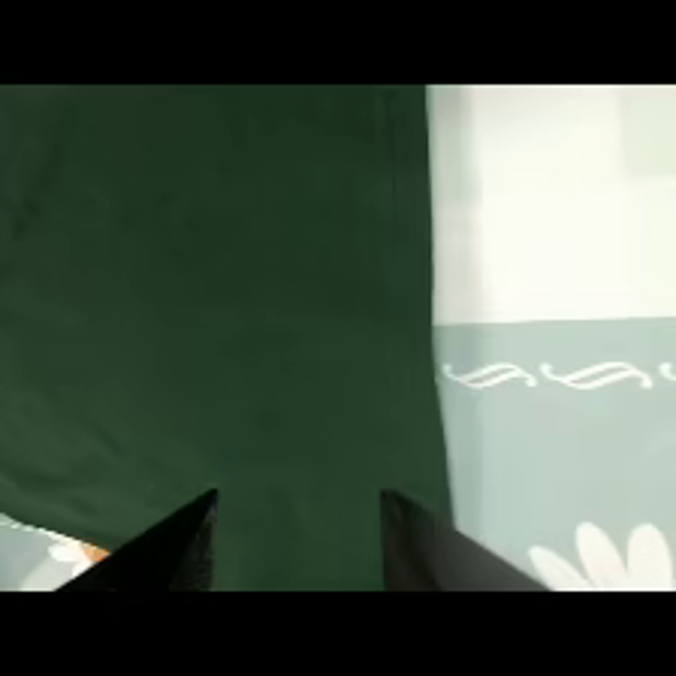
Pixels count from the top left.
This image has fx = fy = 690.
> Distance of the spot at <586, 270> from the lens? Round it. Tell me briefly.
Depth: 21 cm.
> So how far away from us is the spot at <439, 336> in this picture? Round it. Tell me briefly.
Estimated at 25 cm.
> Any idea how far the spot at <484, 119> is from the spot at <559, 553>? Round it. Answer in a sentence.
They're about 16 cm apart.
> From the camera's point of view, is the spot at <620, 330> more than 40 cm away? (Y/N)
N
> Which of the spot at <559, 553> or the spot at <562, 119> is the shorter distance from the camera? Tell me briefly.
The spot at <562, 119>, by the look of it.
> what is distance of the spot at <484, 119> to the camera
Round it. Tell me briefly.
21 cm from the camera.
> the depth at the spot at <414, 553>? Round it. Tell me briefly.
Maybe 16 cm.
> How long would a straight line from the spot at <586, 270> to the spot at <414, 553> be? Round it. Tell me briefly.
11 cm or so.
